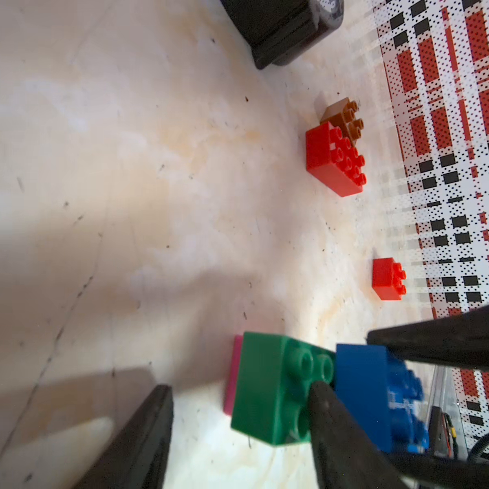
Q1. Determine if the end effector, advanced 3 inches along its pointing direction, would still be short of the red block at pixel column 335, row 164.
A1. yes

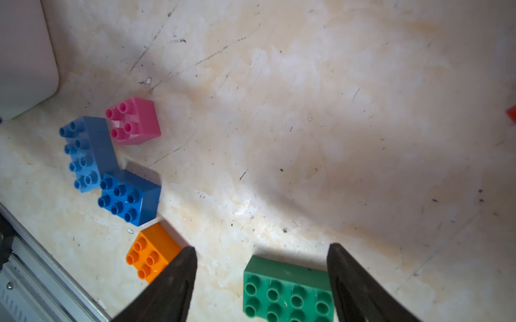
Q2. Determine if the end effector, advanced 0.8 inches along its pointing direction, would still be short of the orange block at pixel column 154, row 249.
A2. yes

